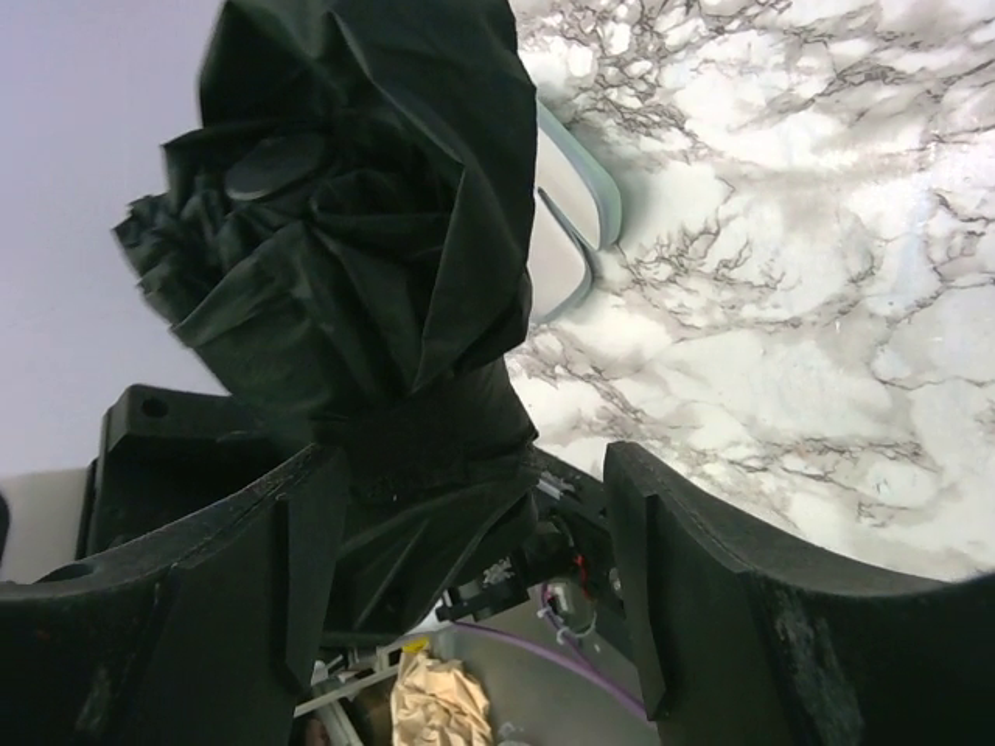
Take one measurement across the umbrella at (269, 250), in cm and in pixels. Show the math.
Real span ≈ 8.0 cm
Edges: (123, 250), (526, 250)
Apparent span = 526 - 123 = 403 px
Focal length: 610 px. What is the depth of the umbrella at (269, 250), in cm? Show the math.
Depth = focal length * real span / apparent span = 610 * 8.0 / 403 = 12.1 cm
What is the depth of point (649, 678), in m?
0.111
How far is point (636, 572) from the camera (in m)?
0.119
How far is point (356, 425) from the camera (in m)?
0.148
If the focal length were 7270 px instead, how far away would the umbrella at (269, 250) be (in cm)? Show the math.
Depth = focal length * real span / apparent span = 7270 * 8.0 / 403 = 144.3 cm
